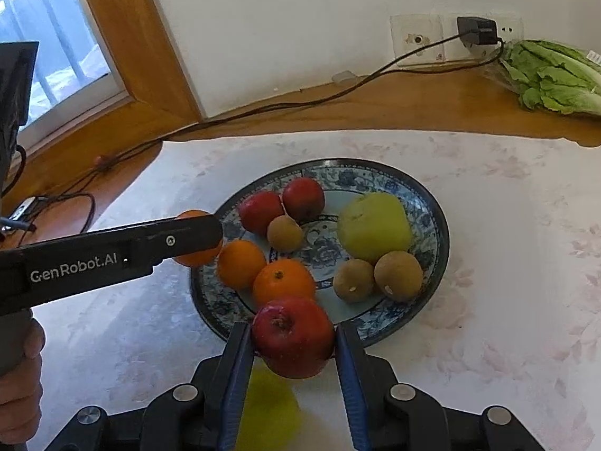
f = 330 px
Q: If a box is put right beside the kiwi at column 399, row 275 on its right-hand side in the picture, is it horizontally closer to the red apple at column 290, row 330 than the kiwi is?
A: no
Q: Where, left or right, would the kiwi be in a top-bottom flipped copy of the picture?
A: right
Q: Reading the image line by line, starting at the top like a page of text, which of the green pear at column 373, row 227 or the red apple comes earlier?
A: the green pear
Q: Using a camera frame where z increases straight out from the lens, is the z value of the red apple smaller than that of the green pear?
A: yes
